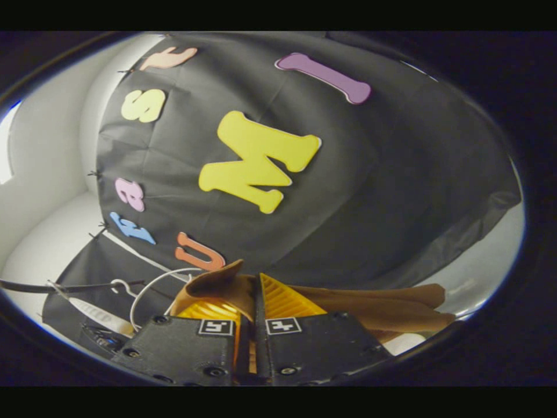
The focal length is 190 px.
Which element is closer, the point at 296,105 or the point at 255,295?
the point at 255,295

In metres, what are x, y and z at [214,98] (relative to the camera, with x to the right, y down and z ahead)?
(-0.183, -0.416, 0.505)

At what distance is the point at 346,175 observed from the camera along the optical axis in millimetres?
608

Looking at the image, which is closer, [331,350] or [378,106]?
[331,350]

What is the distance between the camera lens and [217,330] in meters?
0.063

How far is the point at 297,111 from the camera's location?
498mm

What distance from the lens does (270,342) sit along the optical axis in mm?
59

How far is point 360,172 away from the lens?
0.590 meters

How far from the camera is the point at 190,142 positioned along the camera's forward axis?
63.2 cm

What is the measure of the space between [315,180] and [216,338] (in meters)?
0.631

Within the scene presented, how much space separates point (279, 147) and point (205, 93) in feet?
1.075

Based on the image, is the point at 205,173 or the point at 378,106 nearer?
the point at 378,106

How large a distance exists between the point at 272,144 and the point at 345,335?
1.979 feet

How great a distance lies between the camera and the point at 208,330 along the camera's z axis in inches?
2.45

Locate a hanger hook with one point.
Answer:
[121,285]

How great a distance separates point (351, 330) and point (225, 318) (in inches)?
2.55

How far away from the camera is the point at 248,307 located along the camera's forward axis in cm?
9.4

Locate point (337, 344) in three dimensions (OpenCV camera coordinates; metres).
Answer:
(0.028, 0.060, 0.056)

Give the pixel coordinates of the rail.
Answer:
(27,287)
